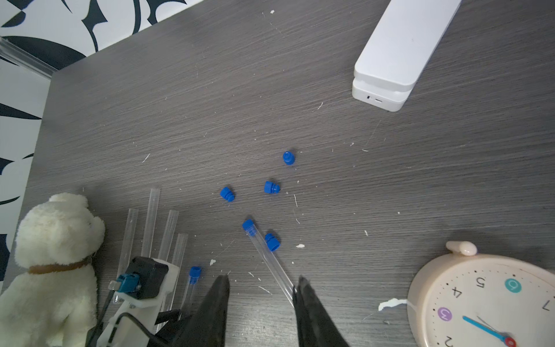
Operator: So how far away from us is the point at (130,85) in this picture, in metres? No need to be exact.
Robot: 0.48 metres
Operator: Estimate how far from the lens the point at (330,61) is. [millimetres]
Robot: 302 millimetres
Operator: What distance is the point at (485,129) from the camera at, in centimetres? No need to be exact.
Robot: 22 centimetres
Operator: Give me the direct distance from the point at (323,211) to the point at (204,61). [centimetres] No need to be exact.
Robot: 37 centimetres
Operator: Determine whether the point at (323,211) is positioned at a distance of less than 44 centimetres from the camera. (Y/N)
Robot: Y
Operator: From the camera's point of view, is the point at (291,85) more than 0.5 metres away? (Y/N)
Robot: N
